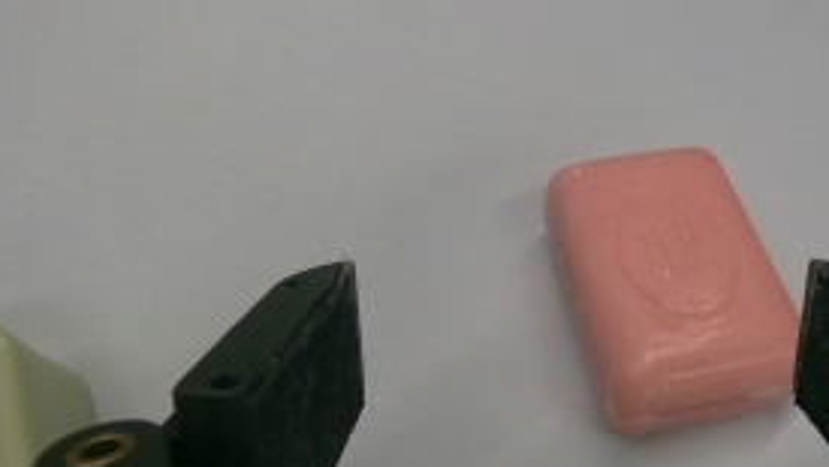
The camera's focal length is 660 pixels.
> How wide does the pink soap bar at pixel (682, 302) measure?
~5.0 cm
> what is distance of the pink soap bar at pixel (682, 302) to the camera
~16.2 cm
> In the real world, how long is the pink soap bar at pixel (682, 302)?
~7.6 cm
